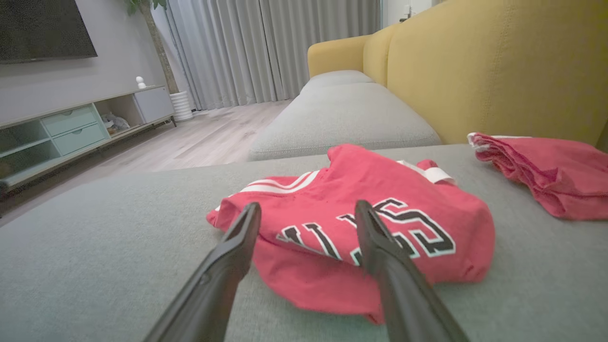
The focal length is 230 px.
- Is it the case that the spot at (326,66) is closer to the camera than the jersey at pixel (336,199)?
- No.
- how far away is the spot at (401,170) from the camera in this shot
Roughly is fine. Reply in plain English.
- Measured from the camera, the spot at (401,170) is 21 centimeters away.
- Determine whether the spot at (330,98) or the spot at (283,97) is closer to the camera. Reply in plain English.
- Between the spot at (330,98) and the spot at (283,97), the lens is nearest to the spot at (330,98).
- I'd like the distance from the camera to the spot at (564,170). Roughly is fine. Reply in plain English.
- The spot at (564,170) sits 24 centimeters from the camera.
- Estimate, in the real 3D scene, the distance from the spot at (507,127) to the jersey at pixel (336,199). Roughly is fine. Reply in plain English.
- A straight line from the spot at (507,127) to the jersey at pixel (336,199) would be 53 centimeters long.
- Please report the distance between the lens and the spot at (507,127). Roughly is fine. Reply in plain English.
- Relative to the camera, the spot at (507,127) sits at a depth of 51 centimeters.
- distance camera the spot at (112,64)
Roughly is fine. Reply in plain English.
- The spot at (112,64) sits 240 centimeters from the camera.
